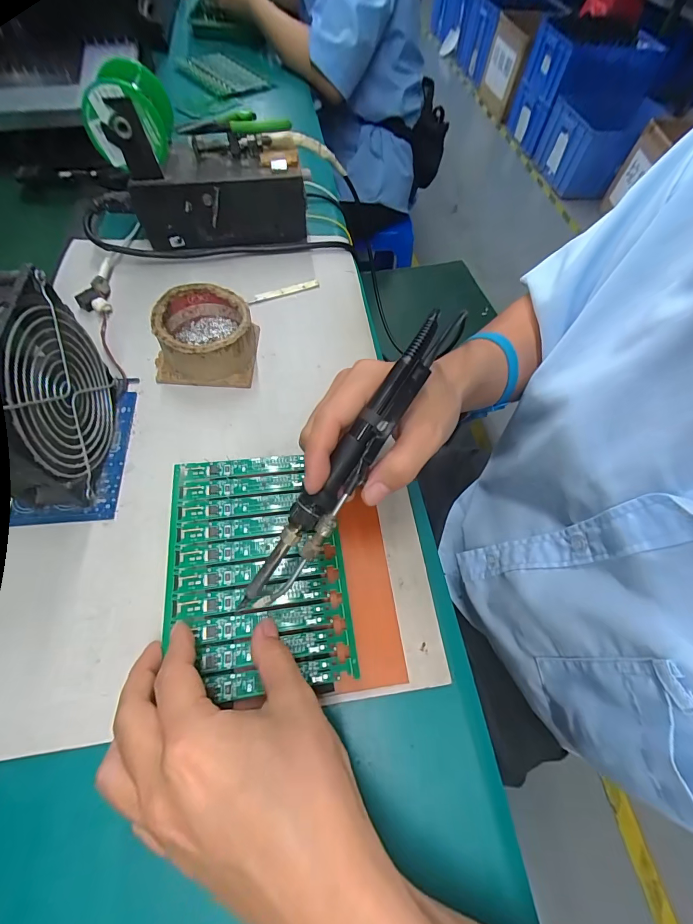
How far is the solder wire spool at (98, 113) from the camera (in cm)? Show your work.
Edge pixels: (125, 58), (125, 171)
Physical size: about 10.7 cm
Apparent size = 171 - 58 = 113 px
Focal length: about 380 px
Depth = focal length * physical size / apparent size = 380 * 10.7 / 113 = 36.0 cm
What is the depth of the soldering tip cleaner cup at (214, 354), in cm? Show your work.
Edge pixels: (151, 331), (259, 331)
Physical size: about 10.0 cm
Apparent size = 259 - 151 = 108 px
Depth = focal length * physical size / apparent size = 380 * 10.0 / 108 = 35.2 cm
